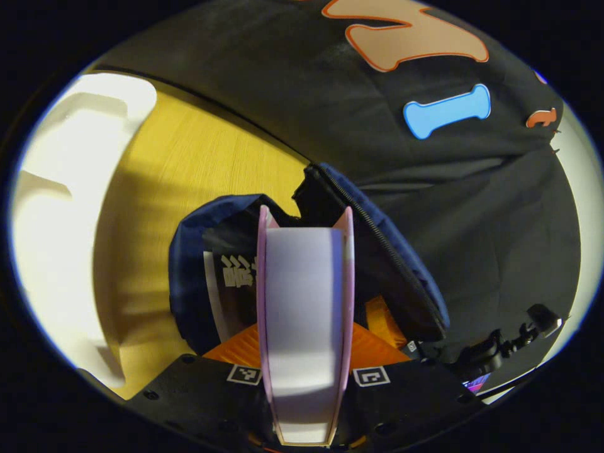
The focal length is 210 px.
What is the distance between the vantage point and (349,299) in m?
0.073

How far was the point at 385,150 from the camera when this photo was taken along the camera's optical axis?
0.487 meters

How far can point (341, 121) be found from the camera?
1.275ft

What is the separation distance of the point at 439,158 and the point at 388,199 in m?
0.295

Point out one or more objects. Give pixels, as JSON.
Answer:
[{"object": "yellow wooden tabletop", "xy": [202, 157]}]

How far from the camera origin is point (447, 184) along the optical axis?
1.952 ft

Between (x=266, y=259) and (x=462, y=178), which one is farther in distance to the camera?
(x=462, y=178)

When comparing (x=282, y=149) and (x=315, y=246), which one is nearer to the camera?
(x=315, y=246)

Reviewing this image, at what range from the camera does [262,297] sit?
0.242ft

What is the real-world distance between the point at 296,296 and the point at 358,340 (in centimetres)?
5.4

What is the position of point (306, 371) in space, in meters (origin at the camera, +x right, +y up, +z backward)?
(0.001, -0.073, -0.067)

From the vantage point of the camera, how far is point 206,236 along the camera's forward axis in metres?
0.266

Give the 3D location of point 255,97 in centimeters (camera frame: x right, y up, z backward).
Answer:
(-9.6, 29.1, -31.7)

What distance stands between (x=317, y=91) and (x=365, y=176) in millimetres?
409

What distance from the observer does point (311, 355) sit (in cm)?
6.9

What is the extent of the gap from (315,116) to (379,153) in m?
0.235

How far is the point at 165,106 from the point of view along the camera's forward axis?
27.3 cm
